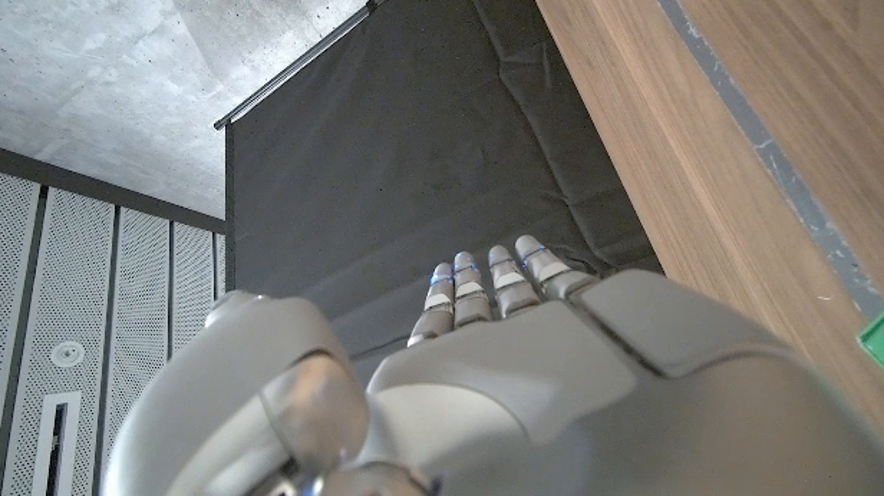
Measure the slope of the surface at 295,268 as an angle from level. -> 88°
